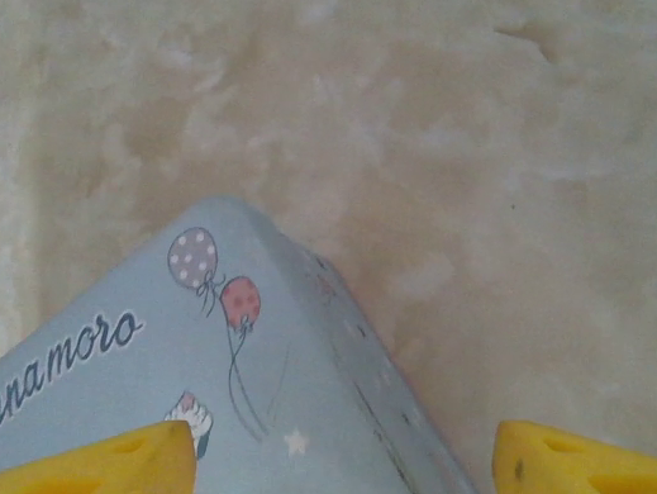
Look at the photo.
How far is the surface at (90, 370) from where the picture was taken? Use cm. Roughly 14 centimetres.
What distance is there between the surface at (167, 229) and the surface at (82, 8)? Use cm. Roughly 22 centimetres.
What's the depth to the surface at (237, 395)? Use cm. Roughly 12 centimetres.
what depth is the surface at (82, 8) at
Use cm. Roughly 29 centimetres.
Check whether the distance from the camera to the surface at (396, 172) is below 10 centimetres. No.
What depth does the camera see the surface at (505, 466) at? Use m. Roughly 0.09 metres.
